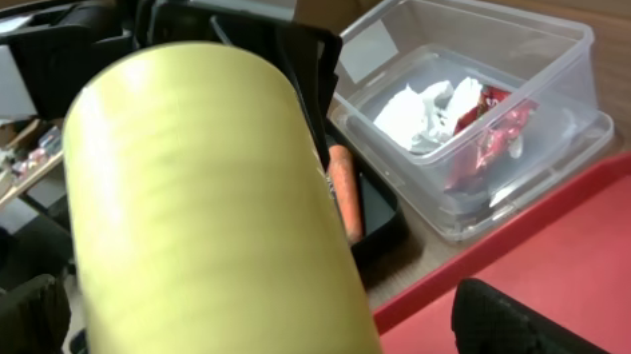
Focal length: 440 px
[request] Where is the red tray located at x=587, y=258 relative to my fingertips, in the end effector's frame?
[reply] 25.3 cm to the right, 15.0 cm down, 19.3 cm forward
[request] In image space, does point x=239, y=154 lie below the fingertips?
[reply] nope
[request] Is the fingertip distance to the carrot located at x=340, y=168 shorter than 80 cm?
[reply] yep
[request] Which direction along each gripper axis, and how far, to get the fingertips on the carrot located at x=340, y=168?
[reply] 9.8 cm to the right, 18.2 cm down, 39.7 cm forward
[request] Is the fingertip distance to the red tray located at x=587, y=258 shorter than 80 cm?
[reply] yep
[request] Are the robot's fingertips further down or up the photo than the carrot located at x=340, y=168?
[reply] down
